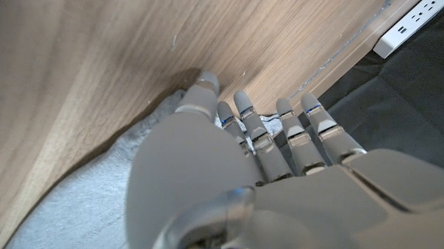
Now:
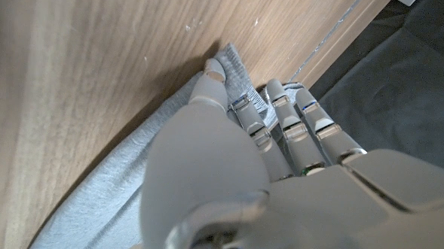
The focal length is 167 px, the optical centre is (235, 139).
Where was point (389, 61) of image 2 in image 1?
[366, 102]
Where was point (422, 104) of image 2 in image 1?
[393, 144]
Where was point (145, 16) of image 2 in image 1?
[153, 76]
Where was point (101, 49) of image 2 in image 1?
[116, 98]
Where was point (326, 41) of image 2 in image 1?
[310, 83]
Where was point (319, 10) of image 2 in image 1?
[301, 62]
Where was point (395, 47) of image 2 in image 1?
[372, 92]
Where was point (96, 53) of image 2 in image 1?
[112, 101]
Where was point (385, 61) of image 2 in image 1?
[363, 102]
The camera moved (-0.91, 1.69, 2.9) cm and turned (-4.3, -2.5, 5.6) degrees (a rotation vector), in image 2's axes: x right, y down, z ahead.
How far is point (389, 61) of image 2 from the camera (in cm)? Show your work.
Same point in image 1: (366, 102)
Lens distortion: small, but non-square pixels can throw off triangulation
Depth by eye ~ 47.4 cm
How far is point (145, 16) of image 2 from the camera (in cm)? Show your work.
Same point in image 1: (153, 76)
Lens distortion: small, but non-square pixels can throw off triangulation
Depth by eye ~ 9.2 cm
